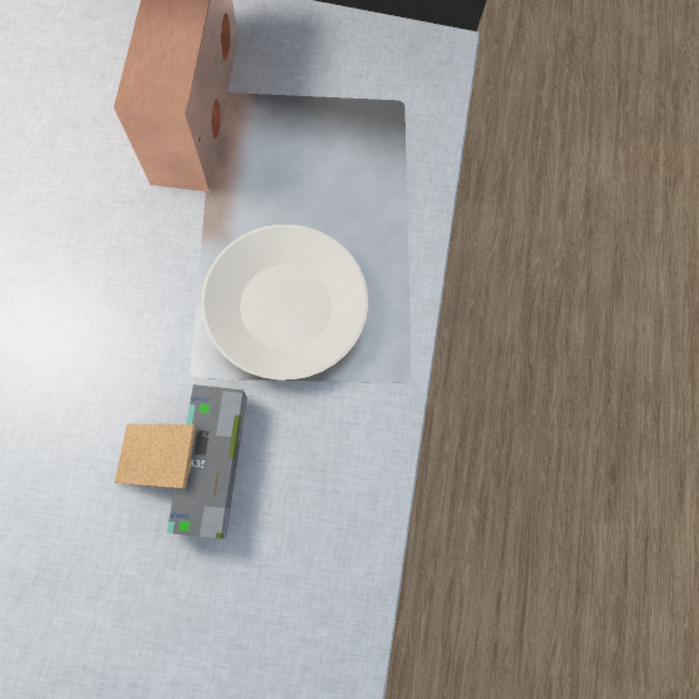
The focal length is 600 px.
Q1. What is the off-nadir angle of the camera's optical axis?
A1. 17 degrees

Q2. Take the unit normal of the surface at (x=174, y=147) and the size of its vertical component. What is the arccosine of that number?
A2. 90 degrees

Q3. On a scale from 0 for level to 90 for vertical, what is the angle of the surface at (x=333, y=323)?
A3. 25 degrees

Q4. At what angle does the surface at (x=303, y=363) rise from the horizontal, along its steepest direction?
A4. 33 degrees

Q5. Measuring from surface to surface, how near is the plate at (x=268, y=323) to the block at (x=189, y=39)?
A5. 3.0in

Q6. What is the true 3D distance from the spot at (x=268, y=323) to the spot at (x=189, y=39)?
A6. 10.9in

